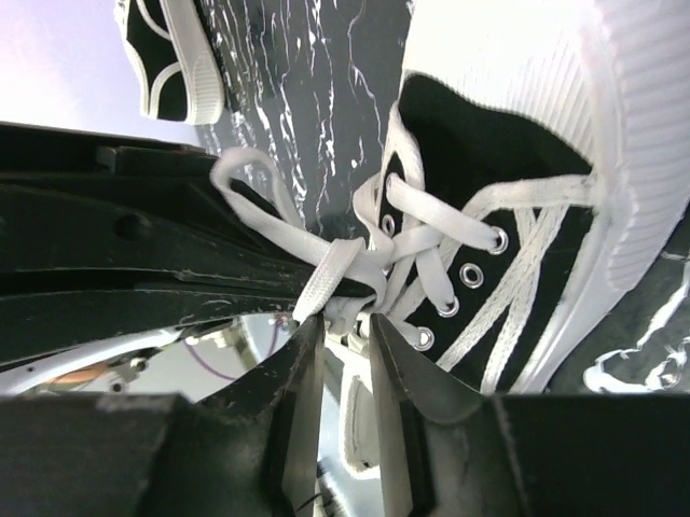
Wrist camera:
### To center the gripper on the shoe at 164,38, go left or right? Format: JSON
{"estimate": "left"}

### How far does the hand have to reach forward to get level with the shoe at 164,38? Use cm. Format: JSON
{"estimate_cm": 36.0}

